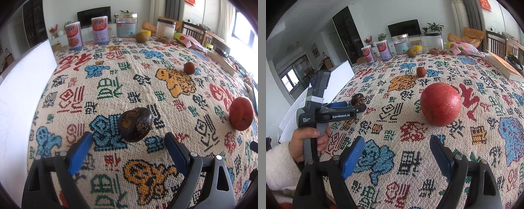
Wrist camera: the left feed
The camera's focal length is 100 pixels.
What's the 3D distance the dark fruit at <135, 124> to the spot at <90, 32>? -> Close to 2800 millimeters.
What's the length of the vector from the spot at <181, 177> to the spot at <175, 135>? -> Straight line: 57 millimeters.
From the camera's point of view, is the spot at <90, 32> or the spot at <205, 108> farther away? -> I'd go with the spot at <90, 32>.
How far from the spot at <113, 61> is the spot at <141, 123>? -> I get 194 millimeters.
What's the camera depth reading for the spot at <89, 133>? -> It's about 105 millimeters away.
